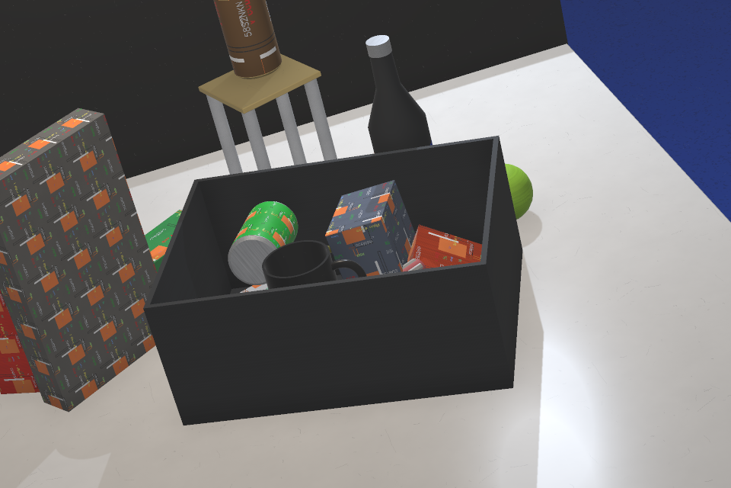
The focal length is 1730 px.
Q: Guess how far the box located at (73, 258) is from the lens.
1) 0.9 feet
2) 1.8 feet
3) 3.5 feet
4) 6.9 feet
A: 4) 6.9 feet
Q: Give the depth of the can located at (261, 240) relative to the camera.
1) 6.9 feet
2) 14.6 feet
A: 1) 6.9 feet
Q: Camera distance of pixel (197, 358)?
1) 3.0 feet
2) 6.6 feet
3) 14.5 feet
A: 2) 6.6 feet
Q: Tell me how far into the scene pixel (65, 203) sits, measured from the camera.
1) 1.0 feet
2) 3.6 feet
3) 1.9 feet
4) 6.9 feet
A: 4) 6.9 feet
